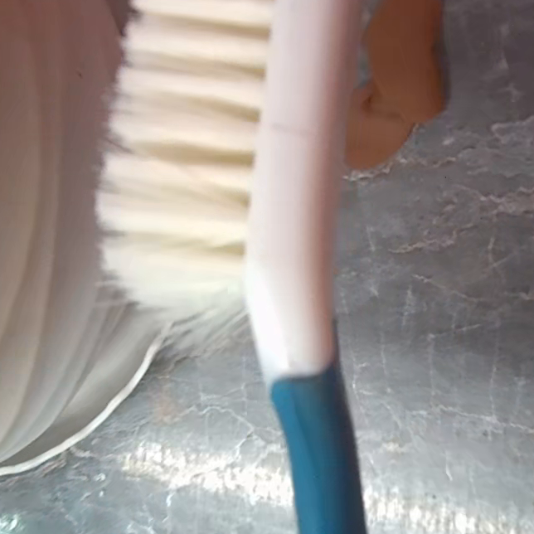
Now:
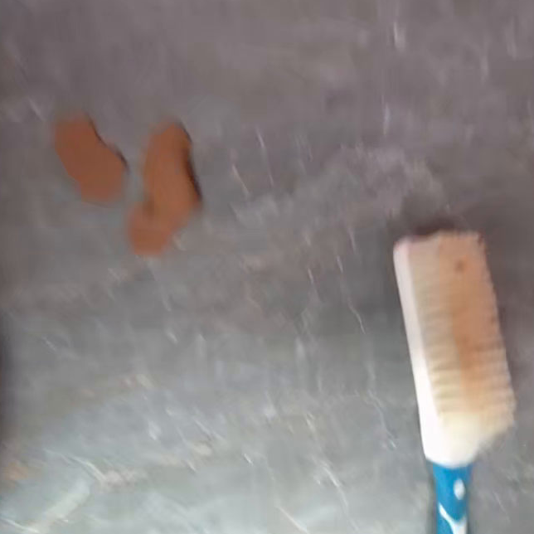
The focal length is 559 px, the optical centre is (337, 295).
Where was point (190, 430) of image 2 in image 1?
[377, 417]
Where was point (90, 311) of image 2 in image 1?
hidden
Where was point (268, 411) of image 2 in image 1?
[487, 420]
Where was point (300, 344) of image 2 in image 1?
out of view
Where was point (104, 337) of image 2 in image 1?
hidden
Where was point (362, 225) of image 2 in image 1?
out of view
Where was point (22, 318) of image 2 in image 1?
hidden
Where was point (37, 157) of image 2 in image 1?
hidden
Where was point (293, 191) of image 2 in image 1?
out of view
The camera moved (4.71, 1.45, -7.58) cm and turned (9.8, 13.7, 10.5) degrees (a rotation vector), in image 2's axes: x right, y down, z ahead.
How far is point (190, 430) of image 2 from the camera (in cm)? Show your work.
Match in image 1: (377, 417)
Lens distortion: small, but non-square pixels can throw off triangulation
Estimated depth ≈ 26.0 cm
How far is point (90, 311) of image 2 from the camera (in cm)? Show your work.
Match in image 1: hidden, so can't triangulate
Estimated depth ≈ 26.5 cm
